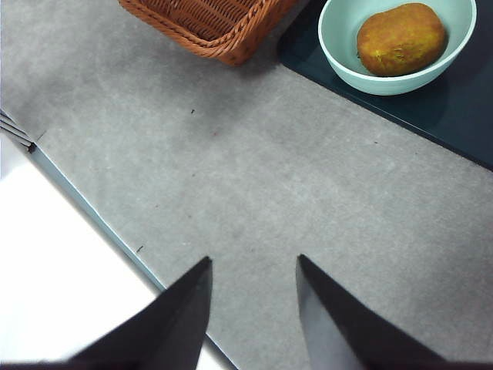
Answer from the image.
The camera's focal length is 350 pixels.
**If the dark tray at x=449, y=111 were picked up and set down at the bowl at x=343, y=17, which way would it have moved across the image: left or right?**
left

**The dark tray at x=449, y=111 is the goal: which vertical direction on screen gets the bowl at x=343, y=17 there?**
down

